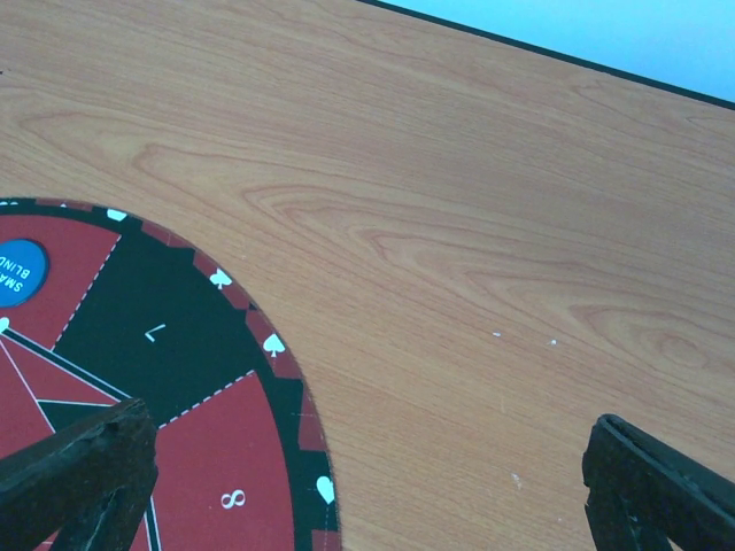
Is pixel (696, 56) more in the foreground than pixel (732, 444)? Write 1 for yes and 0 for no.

0

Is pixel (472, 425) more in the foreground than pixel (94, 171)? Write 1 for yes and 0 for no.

1

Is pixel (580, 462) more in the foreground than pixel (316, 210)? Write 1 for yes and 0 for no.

1

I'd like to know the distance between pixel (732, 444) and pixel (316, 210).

29.3 cm

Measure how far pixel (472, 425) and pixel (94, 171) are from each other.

32.4 cm

